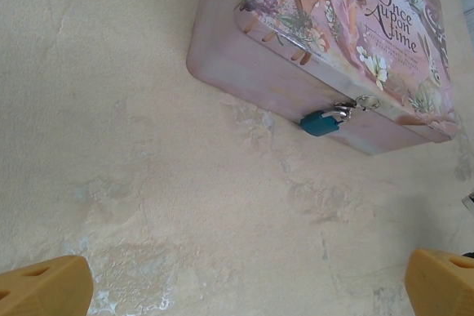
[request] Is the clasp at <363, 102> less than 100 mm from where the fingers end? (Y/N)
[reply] N
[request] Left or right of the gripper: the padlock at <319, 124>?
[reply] Right, that's it.
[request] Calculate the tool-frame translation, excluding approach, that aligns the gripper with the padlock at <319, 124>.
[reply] It's 0.064 m right and 0.028 m down in the gripper's frame.
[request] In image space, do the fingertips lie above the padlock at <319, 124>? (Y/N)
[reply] N.
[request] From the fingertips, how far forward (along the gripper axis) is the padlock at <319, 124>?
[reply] 0.186 m or so.
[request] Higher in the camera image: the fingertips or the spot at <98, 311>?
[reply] In the camera image, the fingertips appear higher than the spot at <98, 311>.
